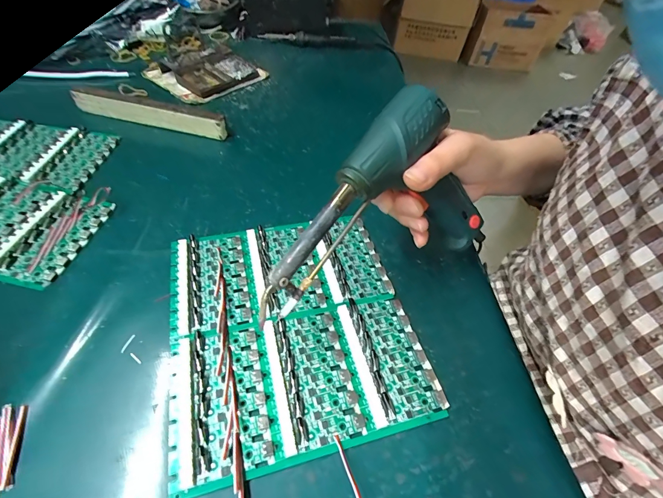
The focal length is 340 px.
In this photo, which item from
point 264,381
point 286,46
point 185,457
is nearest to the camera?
point 185,457

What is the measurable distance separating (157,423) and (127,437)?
0.062 feet

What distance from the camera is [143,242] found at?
12.68 inches

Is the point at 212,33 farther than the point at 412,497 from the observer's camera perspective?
Yes

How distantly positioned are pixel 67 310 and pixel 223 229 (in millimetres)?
143

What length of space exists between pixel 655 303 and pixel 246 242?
0.293 metres

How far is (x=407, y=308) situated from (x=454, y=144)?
0.460ft

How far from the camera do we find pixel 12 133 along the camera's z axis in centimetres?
39.1

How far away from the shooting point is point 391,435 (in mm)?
232

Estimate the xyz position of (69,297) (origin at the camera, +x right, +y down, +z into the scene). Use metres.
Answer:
(-0.217, 0.040, 0.278)

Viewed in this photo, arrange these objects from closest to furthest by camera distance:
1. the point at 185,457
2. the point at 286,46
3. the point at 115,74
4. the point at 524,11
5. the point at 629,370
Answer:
the point at 629,370, the point at 185,457, the point at 115,74, the point at 286,46, the point at 524,11

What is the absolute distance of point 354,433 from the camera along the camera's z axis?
0.752 ft

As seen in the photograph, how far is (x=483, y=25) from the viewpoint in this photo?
79.74 inches

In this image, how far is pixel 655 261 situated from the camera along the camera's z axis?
6.34 inches

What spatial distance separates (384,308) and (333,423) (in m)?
0.103

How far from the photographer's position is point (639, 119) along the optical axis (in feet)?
0.610

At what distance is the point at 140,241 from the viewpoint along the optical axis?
323 millimetres

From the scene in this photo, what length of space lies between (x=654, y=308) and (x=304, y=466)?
0.693 ft

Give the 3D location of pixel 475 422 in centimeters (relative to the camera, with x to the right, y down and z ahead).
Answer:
(10.4, 12.5, 24.2)

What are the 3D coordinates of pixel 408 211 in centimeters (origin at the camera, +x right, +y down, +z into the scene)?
(6.1, -3.0, 26.7)

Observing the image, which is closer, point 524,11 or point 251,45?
point 251,45

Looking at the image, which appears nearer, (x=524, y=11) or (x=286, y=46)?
(x=286, y=46)

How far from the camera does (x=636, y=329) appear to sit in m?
0.164
